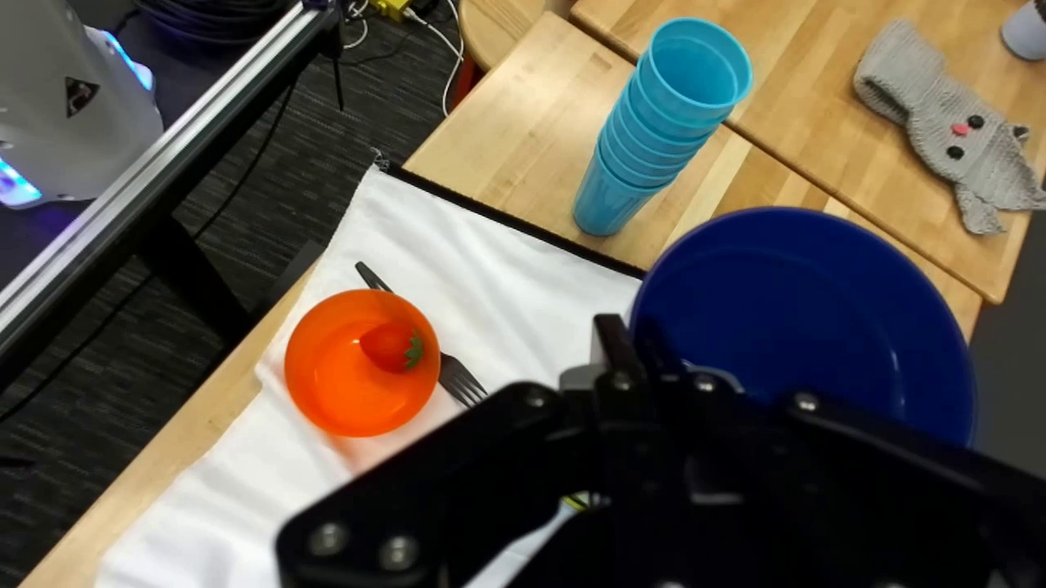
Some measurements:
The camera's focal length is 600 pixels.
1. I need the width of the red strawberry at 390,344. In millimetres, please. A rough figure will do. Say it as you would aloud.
forty-four millimetres
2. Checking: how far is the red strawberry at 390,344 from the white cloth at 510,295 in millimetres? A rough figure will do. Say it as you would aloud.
one hundred twenty-eight millimetres
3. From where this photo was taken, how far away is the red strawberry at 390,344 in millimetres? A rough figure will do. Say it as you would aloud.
four hundred ninety millimetres
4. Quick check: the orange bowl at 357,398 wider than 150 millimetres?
no
